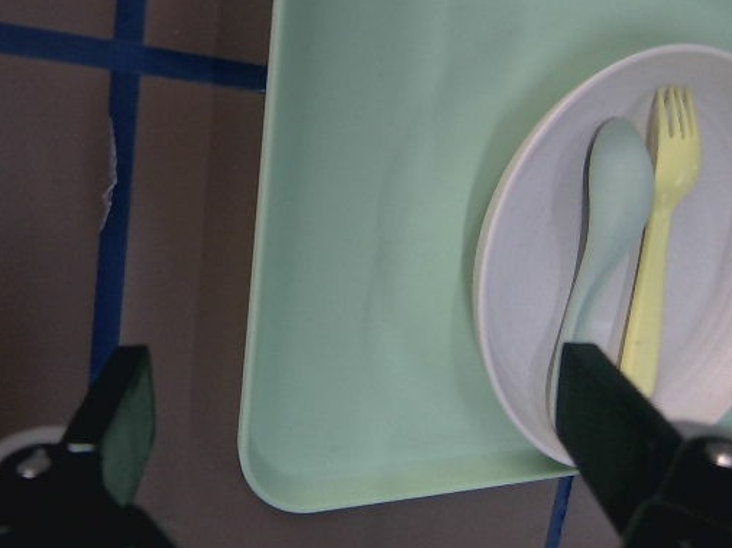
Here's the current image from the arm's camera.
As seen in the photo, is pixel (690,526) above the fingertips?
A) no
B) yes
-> A)
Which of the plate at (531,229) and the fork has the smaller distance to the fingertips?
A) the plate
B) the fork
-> A)
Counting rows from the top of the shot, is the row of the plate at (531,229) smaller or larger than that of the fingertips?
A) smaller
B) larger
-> A)
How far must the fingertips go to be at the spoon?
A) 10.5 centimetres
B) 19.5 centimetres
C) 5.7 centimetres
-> B)
